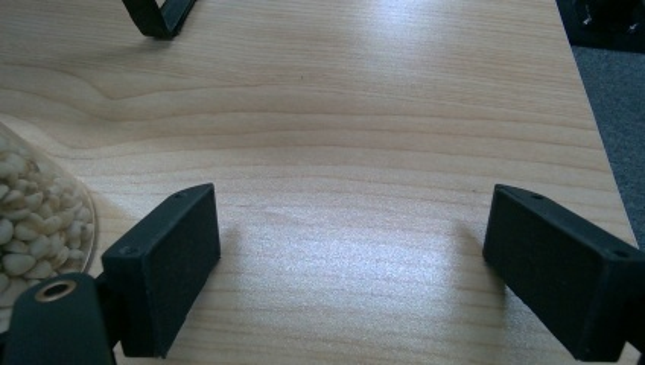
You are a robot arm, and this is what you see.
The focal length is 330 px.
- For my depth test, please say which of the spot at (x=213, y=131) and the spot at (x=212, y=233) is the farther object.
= spot at (x=213, y=131)
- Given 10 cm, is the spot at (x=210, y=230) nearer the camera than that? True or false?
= true
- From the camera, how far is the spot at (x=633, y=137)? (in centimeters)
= 88.9
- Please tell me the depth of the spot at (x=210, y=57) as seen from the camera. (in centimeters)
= 14.2
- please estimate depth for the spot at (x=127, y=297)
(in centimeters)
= 6.1
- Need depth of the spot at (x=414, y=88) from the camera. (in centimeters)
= 13.3
